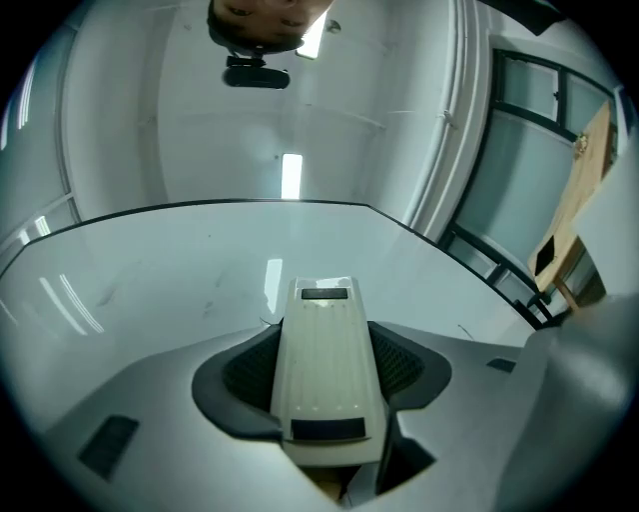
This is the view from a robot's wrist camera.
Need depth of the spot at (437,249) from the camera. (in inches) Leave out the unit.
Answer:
13.5
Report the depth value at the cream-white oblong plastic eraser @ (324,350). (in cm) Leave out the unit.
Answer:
6.8
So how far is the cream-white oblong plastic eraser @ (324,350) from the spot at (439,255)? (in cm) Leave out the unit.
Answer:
38.3
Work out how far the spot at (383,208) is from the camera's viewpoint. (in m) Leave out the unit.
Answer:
1.972
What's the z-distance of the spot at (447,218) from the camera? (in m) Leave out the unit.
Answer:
1.428
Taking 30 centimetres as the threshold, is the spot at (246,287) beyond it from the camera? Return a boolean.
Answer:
False
